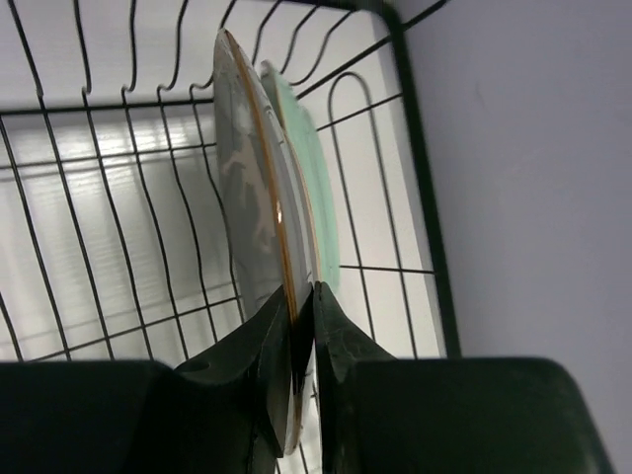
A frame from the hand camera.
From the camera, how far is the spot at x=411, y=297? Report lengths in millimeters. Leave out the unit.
466

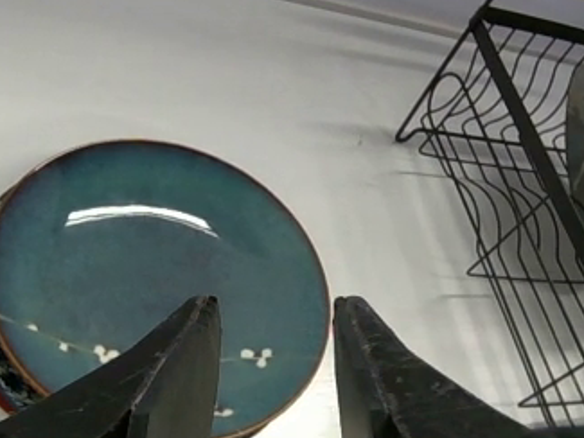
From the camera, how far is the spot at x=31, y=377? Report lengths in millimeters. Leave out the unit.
357

